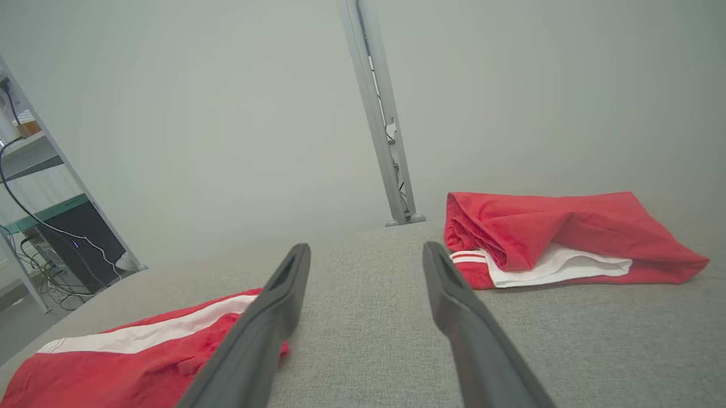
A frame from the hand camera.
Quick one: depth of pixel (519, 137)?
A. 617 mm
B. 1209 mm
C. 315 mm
A.
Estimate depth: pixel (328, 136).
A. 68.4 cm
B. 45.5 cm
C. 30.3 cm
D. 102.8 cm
A.
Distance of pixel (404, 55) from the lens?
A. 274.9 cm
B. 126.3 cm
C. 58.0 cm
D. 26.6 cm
C.
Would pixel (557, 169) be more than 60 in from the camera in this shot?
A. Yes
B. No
B.
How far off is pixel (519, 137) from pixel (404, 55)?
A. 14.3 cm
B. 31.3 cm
B.
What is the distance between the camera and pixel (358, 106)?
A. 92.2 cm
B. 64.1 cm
B.
